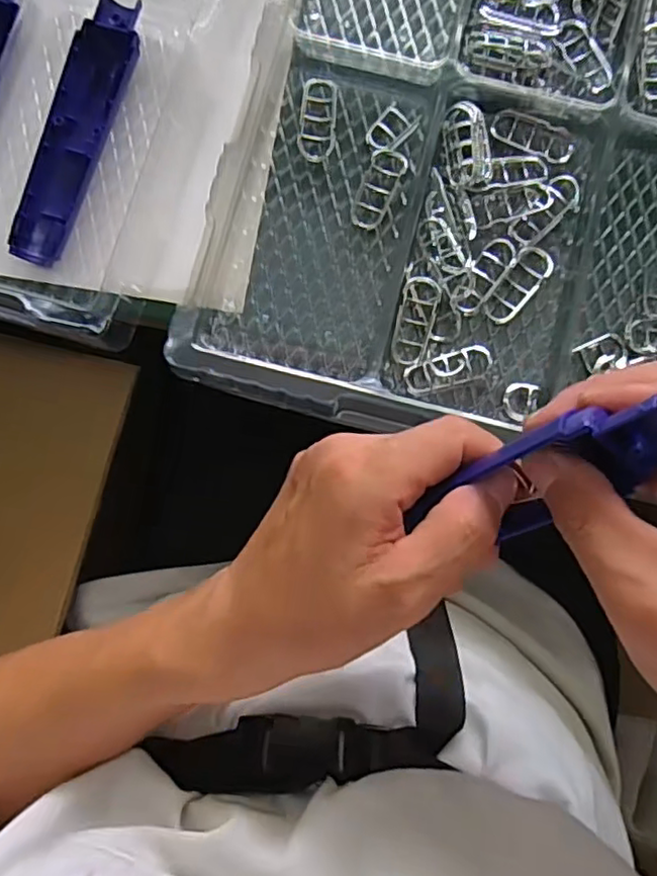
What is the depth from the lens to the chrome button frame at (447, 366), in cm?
37.9
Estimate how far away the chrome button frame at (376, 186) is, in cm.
39.5
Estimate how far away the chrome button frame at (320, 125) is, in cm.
39.5
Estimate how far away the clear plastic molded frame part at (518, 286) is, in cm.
38.7
